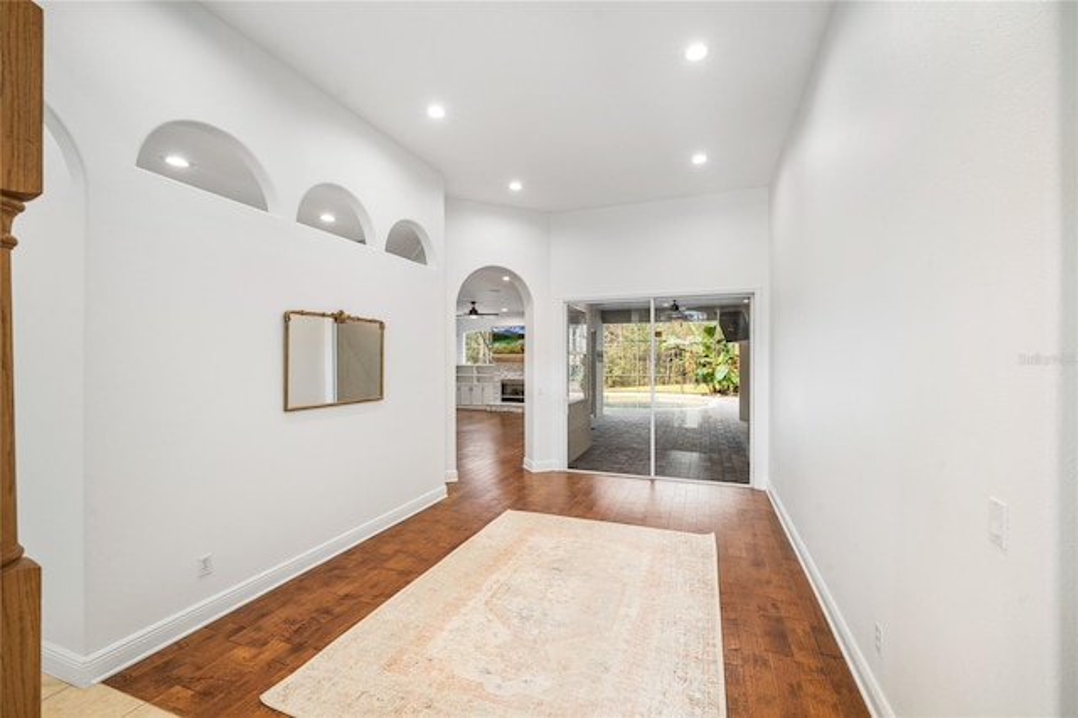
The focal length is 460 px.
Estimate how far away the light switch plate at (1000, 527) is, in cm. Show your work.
Edge pixels: (998, 499), (998, 548)
Actual span ≈ 11.7 cm
Span in the image = 548 − 499 = 49 px
Depth = focal length × actual span ÷ span in the image = 460 × 11.7 ÷ 49 = 109.8 cm
